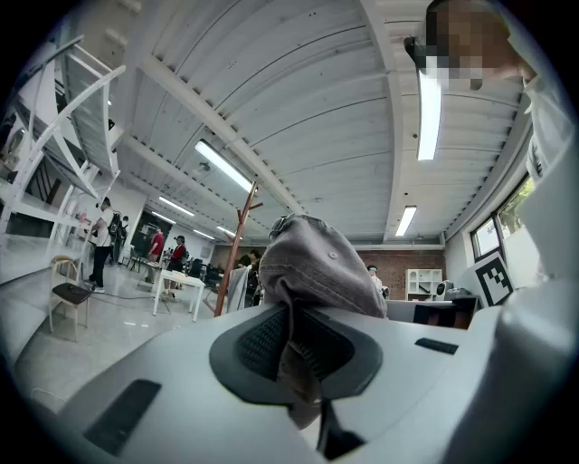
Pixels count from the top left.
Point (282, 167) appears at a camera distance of 221.8 centimetres.
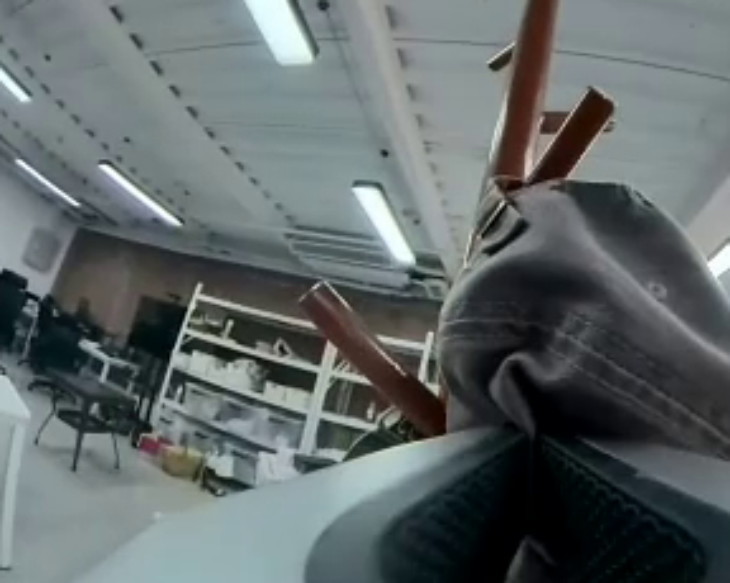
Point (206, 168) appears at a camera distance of 389.3 centimetres.
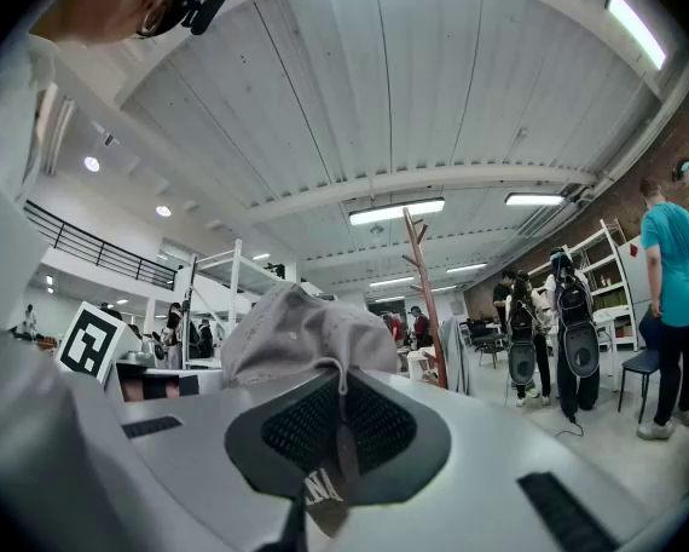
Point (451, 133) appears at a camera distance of 146.7 centimetres.
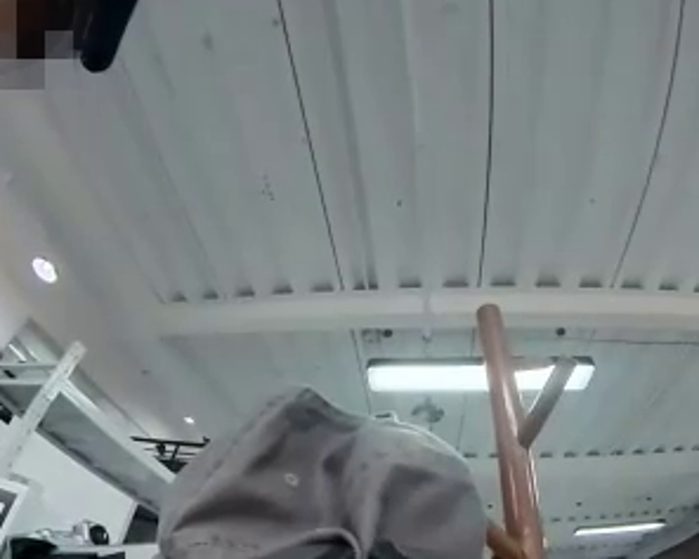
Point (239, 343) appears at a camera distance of 240.3 centimetres.
